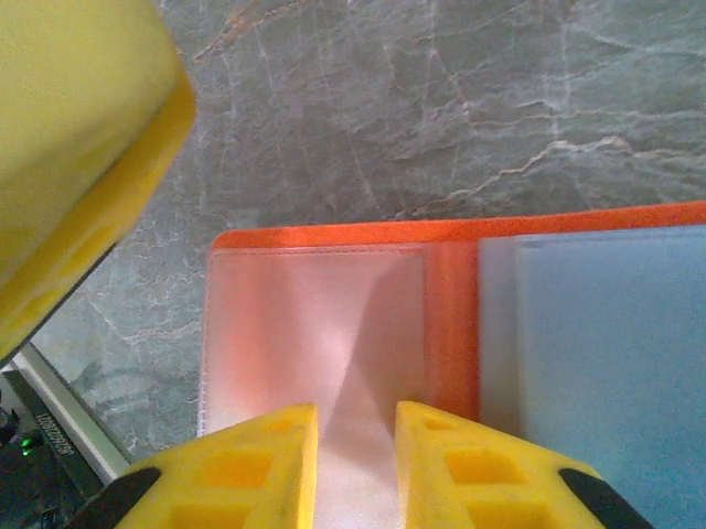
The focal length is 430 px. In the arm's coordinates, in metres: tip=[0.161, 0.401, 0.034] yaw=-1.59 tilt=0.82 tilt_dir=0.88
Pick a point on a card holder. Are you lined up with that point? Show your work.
Card holder: at (452, 287)
Where the gripper would land if lowered straight down: (382, 412)
Gap right in the picture ≈ 0.017 m
Gap up in the picture ≈ 0.029 m
Picture right, in the arm's axes = (cos(yaw), sin(yaw)) = (cos(-1.59), sin(-1.59)) = (-0.019, -1.000)
Picture up, in the arm's axes = (-sin(yaw), cos(yaw)) = (1.000, -0.019)
Move = gap right × picture right + gap up × picture up = 0.017 × (-0.019, -1.000) + 0.029 × (1.000, -0.019) = (0.029, -0.018) m
Goal = tip + move = (0.161, 0.401) + (0.029, -0.018) = (0.190, 0.383) m
Length of the move = √(0.029² + (-0.018)²) = 0.034 m
Lined up (within 0.02 m)? 0.034 ≥ 0.02, so no
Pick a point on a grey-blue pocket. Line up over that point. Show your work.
Grey-blue pocket: at (607, 343)
Where the gripper would land if lowered straight down: (382, 412)
Gap right in the picture ≈ 0.047 m
Gap up in the picture ≈ 0.021 m
Picture right, in the arm's axes = (cos(yaw), sin(yaw)) = (cos(-1.59), sin(-1.59)) = (-0.019, -1.000)
Picture up, in the arm's axes = (-sin(yaw), cos(yaw)) = (1.000, -0.019)
Move = gap right × picture right + gap up × picture up = 0.047 × (-0.019, -1.000) + 0.021 × (1.000, -0.019) = (0.020, -0.047) m
Goal = tip + move = (0.161, 0.401) + (0.020, -0.047) = (0.181, 0.354) m
Length of the move = √(0.020² + (-0.047)²) = 0.051 m
Lined up to begin with (within 0.02 m)? 0.051 ≥ 0.02, so no
